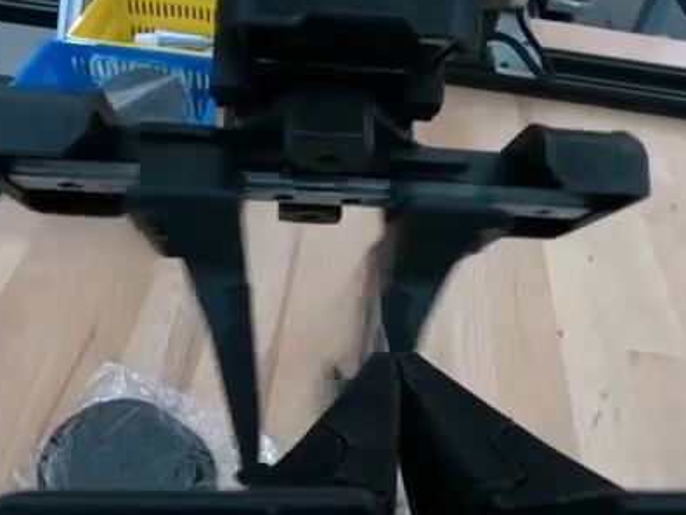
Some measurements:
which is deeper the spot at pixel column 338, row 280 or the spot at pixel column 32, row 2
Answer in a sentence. In terms of distance to the camera, between the spot at pixel column 338, row 280 and the spot at pixel column 32, row 2 the larger belongs to the spot at pixel column 32, row 2.
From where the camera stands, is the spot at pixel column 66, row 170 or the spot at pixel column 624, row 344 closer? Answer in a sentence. Between the spot at pixel column 624, row 344 and the spot at pixel column 66, row 170, the nearer to the camera turns out to be the spot at pixel column 66, row 170.
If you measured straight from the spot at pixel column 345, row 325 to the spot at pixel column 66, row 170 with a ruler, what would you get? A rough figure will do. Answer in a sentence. The vector from the spot at pixel column 345, row 325 to the spot at pixel column 66, row 170 has a length of 25 centimetres.
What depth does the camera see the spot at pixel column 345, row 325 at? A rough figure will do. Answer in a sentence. The image puts the spot at pixel column 345, row 325 at a depth of 37 centimetres.
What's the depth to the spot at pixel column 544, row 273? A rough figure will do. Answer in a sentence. From the viewpoint of this photo, the spot at pixel column 544, row 273 is 42 centimetres away.
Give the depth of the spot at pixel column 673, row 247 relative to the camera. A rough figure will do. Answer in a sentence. In camera coordinates, the spot at pixel column 673, row 247 has a depth of 46 centimetres.
